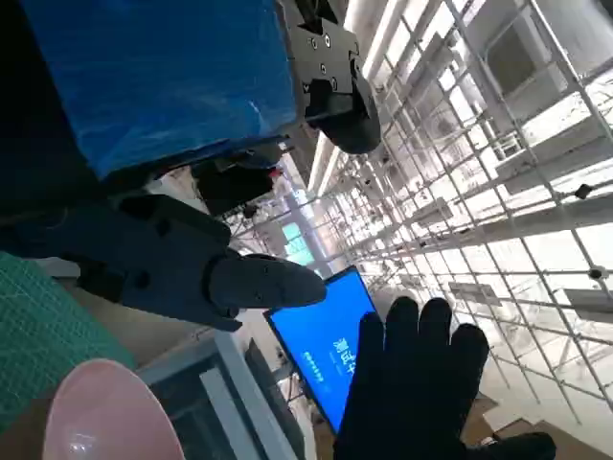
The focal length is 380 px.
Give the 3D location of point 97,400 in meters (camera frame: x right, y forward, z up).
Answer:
(-0.173, 0.310, -0.140)

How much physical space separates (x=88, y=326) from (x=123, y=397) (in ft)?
0.725

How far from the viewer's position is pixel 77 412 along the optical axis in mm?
302

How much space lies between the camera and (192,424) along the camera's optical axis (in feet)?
3.528

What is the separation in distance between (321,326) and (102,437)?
864mm

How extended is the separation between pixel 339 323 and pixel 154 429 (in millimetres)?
867

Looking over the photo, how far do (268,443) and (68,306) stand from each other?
2.516 feet

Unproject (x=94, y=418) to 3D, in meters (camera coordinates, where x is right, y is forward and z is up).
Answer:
(-0.176, 0.310, -0.155)

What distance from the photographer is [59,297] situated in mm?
464

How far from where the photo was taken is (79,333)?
46.7 cm

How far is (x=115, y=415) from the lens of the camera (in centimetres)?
31.8

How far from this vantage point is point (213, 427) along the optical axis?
42.12 inches

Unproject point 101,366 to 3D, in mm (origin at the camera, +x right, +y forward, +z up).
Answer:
(-165, 300, -108)

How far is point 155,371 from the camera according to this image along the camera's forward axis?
1088 millimetres

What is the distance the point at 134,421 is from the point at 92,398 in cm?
4.2

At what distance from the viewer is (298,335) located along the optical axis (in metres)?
1.121

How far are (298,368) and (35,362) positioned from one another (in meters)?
0.835

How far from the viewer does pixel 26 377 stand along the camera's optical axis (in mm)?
353
